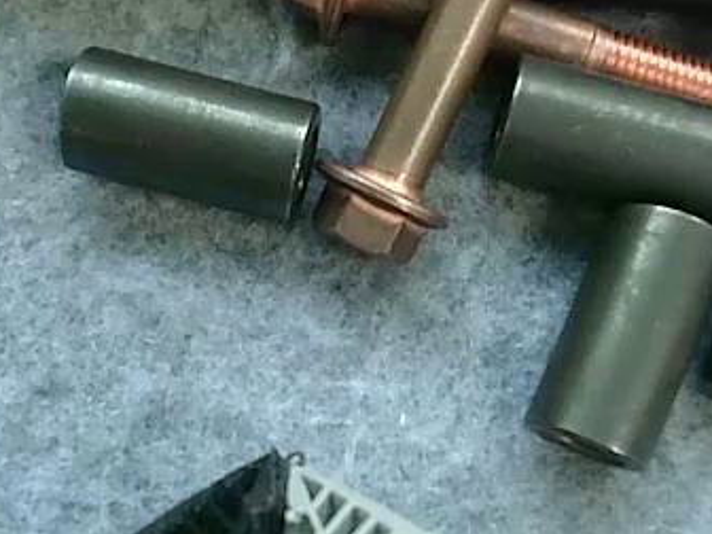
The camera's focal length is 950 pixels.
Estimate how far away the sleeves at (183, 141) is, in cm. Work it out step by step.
Physical size ≈ 1.7 cm
Endpoints: (170, 194), (201, 75)
Size in the image = √((201 - 170)² + (194 - 75)²) = 123 px
Depth = focal length · physical size / size in the image = 950 · 1.7 / 123 = 13.1 cm
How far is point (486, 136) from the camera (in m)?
0.144
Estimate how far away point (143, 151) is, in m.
0.129
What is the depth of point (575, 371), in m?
0.126
